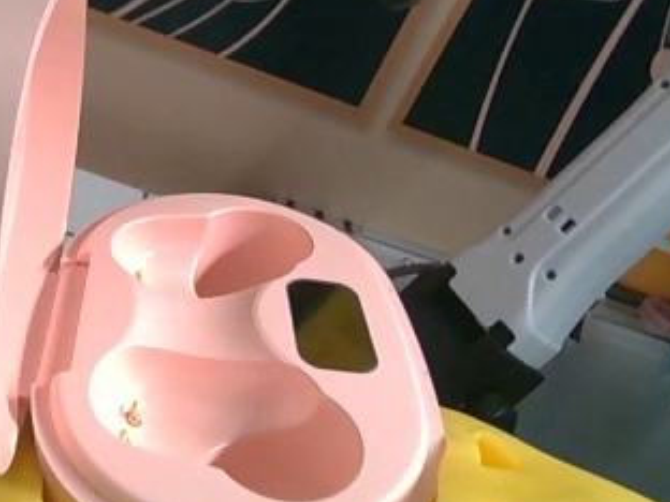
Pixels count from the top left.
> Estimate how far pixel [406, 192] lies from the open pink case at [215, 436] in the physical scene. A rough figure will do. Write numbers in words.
seventy-four centimetres
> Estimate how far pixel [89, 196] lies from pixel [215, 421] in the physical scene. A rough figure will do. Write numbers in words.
sixty-one centimetres
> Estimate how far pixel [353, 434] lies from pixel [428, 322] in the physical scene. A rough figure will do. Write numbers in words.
forty centimetres
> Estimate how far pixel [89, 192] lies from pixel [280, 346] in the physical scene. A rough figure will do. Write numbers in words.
sixty-one centimetres
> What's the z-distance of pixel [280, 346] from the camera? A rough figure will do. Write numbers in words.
nine centimetres
